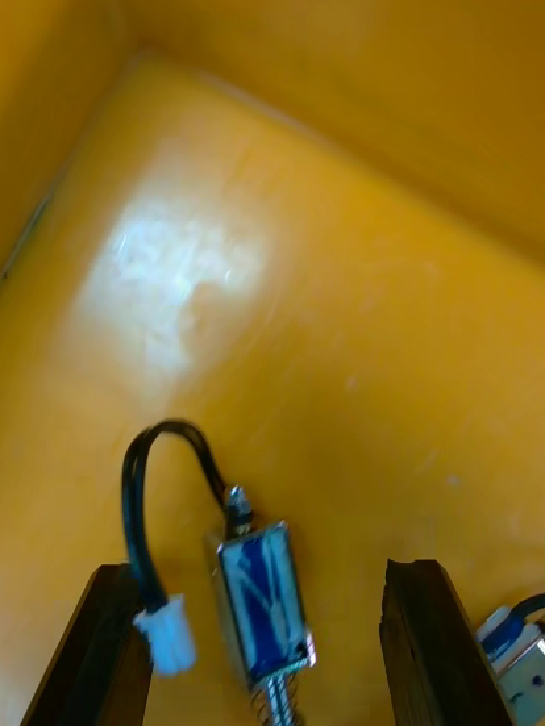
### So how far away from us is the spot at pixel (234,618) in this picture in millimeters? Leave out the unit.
108

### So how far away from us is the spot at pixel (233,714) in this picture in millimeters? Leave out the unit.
123

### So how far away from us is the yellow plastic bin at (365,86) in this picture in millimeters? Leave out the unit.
101

